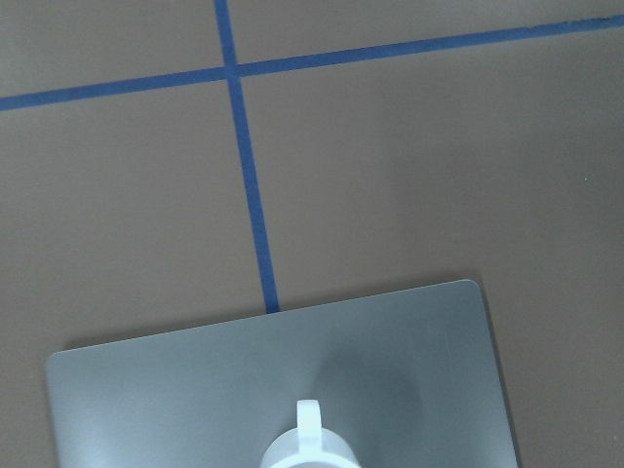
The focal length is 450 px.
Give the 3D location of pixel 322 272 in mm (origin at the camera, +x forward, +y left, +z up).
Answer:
(329, -7, -27)

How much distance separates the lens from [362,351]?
12.52 inches

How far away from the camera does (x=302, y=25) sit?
0.344 metres

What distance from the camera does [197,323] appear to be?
1.057ft

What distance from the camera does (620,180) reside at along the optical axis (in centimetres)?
34.5

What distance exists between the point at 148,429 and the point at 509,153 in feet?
1.072

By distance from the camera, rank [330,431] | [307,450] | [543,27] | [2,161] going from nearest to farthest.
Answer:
1. [307,450]
2. [330,431]
3. [2,161]
4. [543,27]

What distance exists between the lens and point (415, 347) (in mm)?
320

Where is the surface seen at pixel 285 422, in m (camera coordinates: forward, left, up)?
(0.311, 0.018, -0.128)

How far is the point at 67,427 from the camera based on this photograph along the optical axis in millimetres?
305

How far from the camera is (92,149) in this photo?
0.329 metres

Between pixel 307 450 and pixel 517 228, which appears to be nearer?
pixel 307 450

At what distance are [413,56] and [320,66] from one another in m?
0.073

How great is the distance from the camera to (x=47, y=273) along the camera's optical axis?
320mm

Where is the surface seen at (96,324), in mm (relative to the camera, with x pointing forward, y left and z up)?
(318, 152, -62)

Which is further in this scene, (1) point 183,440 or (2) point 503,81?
(2) point 503,81

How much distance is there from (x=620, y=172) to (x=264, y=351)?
30.1cm

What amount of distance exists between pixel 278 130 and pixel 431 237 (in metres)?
0.139

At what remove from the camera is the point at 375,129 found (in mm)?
340

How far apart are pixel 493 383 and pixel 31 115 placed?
0.384 meters

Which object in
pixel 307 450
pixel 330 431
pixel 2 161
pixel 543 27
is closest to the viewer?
pixel 307 450

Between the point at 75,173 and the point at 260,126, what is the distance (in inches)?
5.43

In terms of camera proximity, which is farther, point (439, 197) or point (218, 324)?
point (439, 197)
